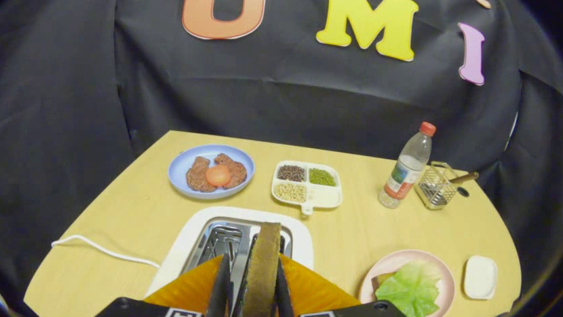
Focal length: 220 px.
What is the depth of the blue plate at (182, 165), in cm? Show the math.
Physical size ≈ 21.2 cm
Edge pixels: (167, 171), (254, 171)
Size in pixels = 254 − 167 = 87 px
Depth = focal length × physical size ÷ size in pixels = 220 × 21.2 ÷ 87 = 53.6 cm
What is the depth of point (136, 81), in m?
0.677
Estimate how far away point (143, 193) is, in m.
0.446
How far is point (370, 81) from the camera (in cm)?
64.1
